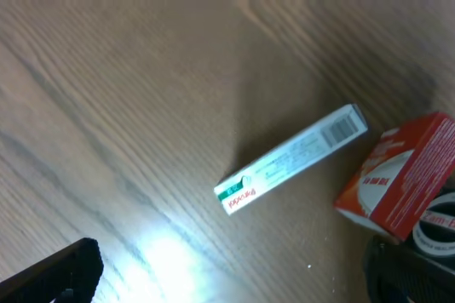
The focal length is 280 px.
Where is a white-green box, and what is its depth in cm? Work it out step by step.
Position in the image: (292, 159)
Endpoints: (219, 201), (361, 114)
Size in the image = sqrt((361 - 219)^2 + (201 - 114)^2) = 167 px
Actual size: about 12.2 cm
Depth = focal length * actual size / size in the image = 280 * 12.2 / 167 = 20.5 cm
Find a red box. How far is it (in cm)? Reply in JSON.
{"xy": [405, 174], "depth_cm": 17.8}
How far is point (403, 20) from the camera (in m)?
0.260
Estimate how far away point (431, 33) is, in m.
0.258
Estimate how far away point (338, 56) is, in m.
0.259
